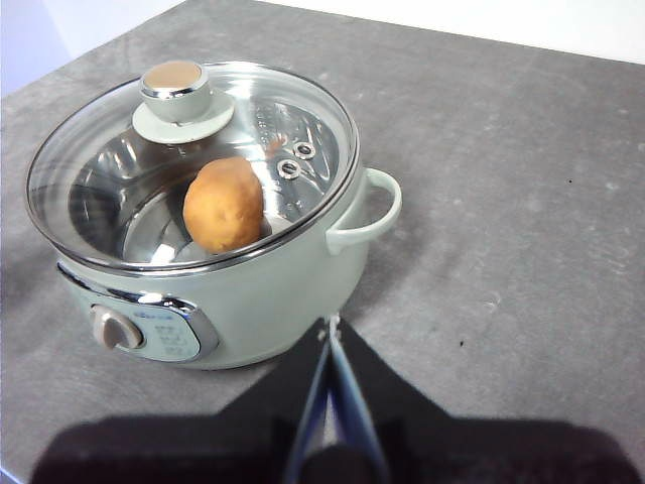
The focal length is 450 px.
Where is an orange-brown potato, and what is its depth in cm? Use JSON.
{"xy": [223, 202], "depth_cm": 35.4}
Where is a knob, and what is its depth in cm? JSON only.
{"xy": [113, 328], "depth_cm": 29.3}
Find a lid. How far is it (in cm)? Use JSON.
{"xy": [106, 187], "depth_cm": 38.5}
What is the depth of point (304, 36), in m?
0.777
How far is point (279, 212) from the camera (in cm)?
43.3
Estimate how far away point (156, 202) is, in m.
0.422
